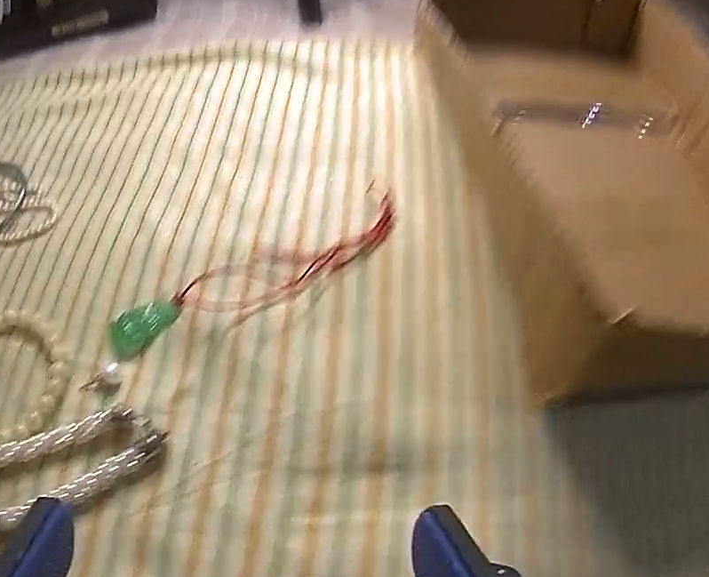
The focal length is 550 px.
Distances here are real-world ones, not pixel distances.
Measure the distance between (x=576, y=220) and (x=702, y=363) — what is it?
0.097 meters

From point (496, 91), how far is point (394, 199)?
111mm

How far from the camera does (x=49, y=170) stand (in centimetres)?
27.0

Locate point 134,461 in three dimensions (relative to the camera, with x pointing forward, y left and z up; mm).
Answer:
(175, 76, -61)

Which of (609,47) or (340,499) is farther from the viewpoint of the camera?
(609,47)

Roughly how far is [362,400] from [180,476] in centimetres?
7.0

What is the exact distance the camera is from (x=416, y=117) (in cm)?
28.8

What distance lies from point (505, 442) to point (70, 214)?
0.224 m

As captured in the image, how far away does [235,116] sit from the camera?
0.287 meters

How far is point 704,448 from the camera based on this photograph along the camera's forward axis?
18.7 cm

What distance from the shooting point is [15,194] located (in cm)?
25.7

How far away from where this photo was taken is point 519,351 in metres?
0.208

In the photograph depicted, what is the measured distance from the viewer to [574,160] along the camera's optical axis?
0.884 feet

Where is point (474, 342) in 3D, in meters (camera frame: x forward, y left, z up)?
(0.209, -0.047, -0.020)

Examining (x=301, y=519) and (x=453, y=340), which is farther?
(x=453, y=340)

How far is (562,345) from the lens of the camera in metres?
0.171

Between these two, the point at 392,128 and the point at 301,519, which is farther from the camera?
the point at 392,128

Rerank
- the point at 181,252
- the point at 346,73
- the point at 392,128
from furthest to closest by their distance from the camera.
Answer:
the point at 346,73, the point at 392,128, the point at 181,252

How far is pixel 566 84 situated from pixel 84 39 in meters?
0.347

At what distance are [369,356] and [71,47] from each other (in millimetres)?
339

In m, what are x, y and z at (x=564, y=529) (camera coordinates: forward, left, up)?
(0.169, -0.078, -0.080)

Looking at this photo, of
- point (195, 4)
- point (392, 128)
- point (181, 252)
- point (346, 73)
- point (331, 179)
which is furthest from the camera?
point (195, 4)

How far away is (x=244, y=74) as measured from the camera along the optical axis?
1.014 ft
